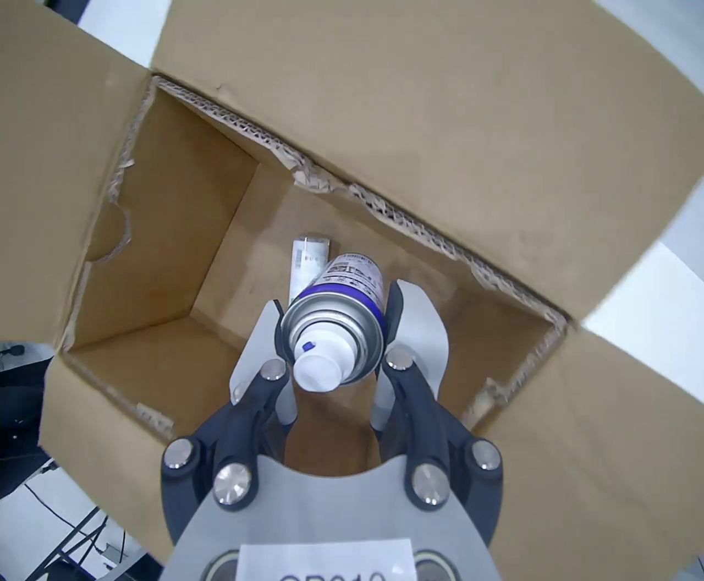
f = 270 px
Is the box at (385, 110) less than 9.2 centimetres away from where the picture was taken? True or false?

False.

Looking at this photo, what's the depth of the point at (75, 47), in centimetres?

The point at (75, 47) sits about 13.6 centimetres away.

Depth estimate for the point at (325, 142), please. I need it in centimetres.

The depth is 14.7 centimetres.

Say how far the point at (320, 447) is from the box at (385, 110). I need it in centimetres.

About 30.3 centimetres, straight-line.

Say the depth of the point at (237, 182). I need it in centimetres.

About 30.4 centimetres.

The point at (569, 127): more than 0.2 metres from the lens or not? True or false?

False.

